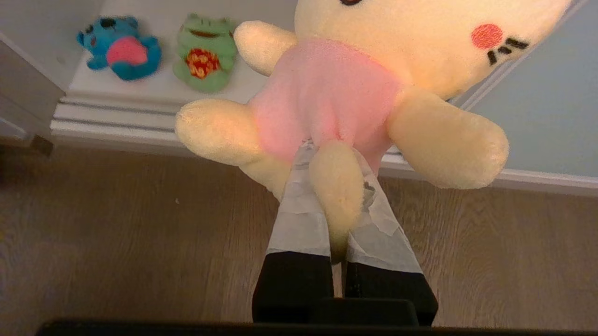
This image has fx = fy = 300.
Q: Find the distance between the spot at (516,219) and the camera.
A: 27.2 in
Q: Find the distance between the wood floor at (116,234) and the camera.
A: 25.1 in
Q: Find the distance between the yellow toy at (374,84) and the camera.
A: 4.8 in
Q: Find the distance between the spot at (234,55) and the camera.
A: 26.5 in
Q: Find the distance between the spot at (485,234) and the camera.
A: 26.6 in
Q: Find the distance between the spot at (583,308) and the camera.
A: 25.0 in
